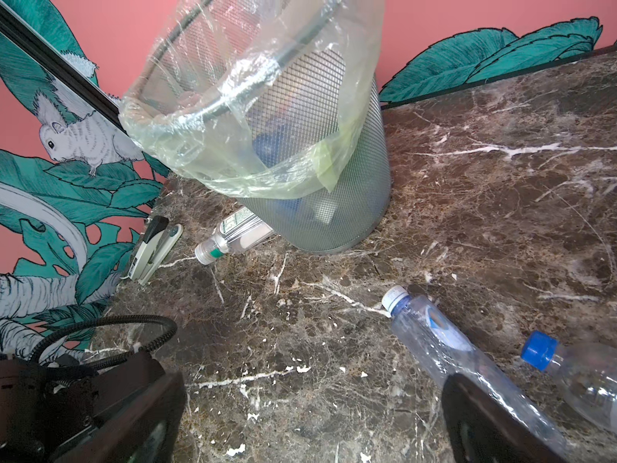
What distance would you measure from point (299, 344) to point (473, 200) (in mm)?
313

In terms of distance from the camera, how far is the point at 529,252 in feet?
0.999

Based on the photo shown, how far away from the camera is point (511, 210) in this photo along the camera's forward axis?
0.334 meters

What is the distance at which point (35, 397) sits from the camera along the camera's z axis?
7.97 inches

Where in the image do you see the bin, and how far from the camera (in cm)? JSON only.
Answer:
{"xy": [353, 192], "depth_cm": 32.0}

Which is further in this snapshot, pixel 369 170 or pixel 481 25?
pixel 481 25

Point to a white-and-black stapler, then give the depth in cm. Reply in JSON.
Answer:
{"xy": [153, 248], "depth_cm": 59.1}

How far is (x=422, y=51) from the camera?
0.464 metres

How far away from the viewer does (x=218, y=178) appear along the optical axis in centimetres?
24.6

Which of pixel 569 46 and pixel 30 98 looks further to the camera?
pixel 30 98

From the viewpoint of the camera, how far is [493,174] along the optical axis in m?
0.365

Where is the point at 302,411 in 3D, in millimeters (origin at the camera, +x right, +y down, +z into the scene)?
(-8, 220, 332)

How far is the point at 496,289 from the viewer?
302mm

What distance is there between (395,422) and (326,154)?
0.283 meters

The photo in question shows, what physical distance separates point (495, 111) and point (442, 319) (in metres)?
0.335

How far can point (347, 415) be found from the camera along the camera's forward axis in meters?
0.308

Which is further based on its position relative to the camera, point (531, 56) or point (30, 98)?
point (30, 98)

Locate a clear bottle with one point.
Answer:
[437,340]

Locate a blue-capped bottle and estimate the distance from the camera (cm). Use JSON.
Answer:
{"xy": [605, 385], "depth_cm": 19.5}

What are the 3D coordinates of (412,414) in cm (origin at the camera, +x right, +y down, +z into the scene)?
(11.6, 19.1, 28.2)

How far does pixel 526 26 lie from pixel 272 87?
0.472 meters
